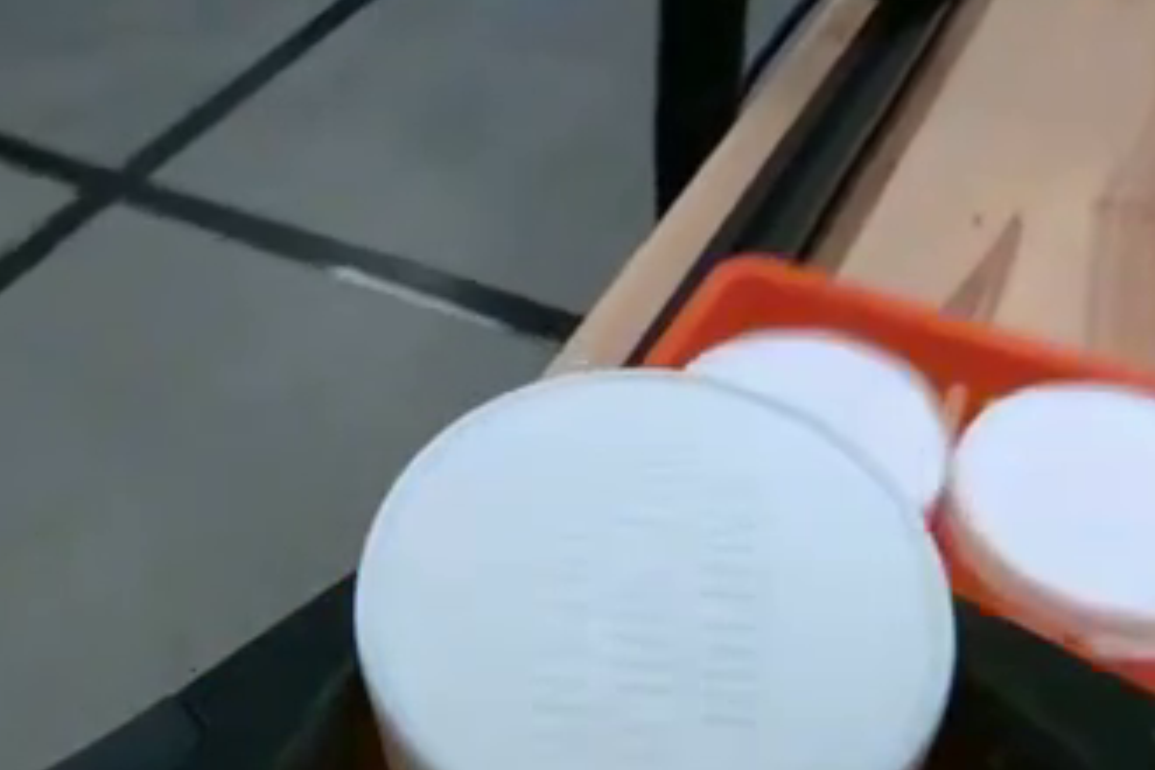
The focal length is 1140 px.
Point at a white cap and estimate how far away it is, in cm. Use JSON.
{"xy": [652, 600], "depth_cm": 7.8}
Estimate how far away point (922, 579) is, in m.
0.080
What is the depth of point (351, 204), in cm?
176.4
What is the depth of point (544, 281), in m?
1.603
